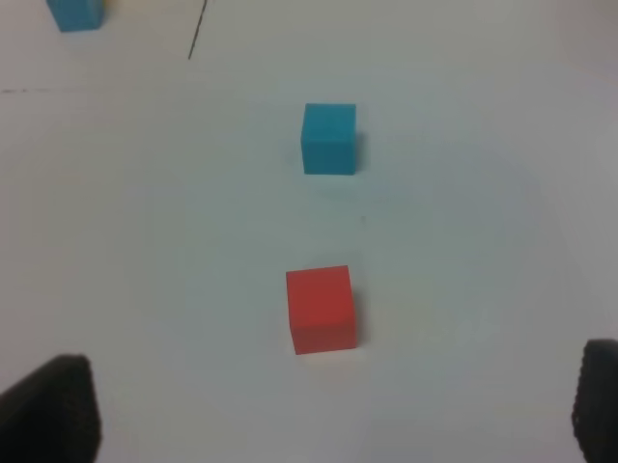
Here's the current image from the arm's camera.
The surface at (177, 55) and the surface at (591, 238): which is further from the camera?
The surface at (177, 55).

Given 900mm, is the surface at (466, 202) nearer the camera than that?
Yes.

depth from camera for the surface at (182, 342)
About 391mm.

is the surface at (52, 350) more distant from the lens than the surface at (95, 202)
No.

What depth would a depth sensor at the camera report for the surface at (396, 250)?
About 432mm.

